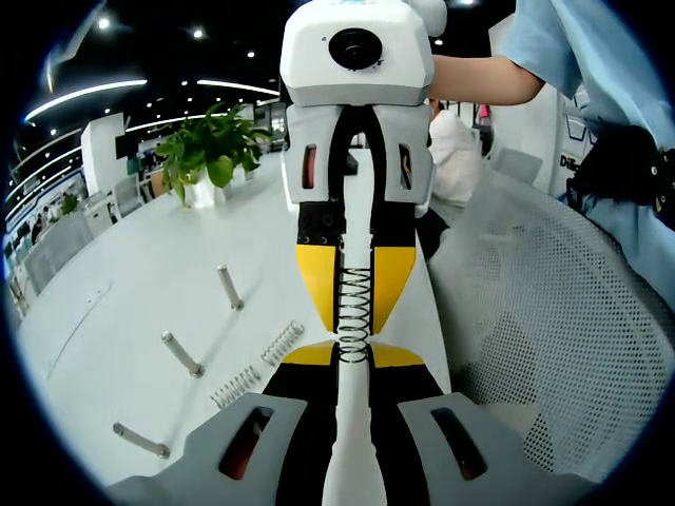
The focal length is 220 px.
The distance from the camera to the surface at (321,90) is 0.092 meters.
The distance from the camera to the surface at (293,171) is 0.111 meters.
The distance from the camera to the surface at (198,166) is 0.464 meters.
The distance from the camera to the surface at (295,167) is 0.111 meters.
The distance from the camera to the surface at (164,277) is 0.284 meters.
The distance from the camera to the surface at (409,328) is 0.212 meters.
